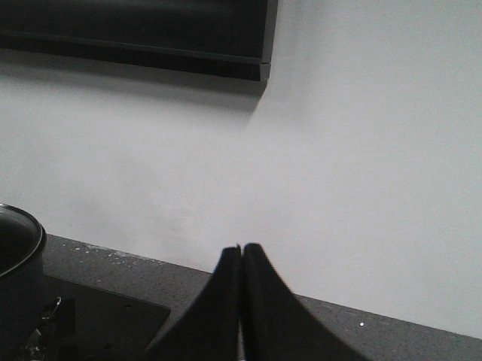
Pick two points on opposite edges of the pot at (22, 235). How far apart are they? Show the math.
True size ~ 12.6 cm
Opposite edges: (22, 210), (22, 341)
Size in the image = 341 - 210 = 131 px
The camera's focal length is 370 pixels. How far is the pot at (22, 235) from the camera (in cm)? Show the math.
Distance = focal length * true size / size in the image = 370 * 12.6 / 131 = 35.6 cm
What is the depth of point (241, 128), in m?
0.486
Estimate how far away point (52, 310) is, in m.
0.383
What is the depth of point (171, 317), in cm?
47.1
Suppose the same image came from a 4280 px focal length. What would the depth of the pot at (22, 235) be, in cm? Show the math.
Distance = focal length * true size / size in the image = 4280 * 12.6 / 131 = 411.7 cm
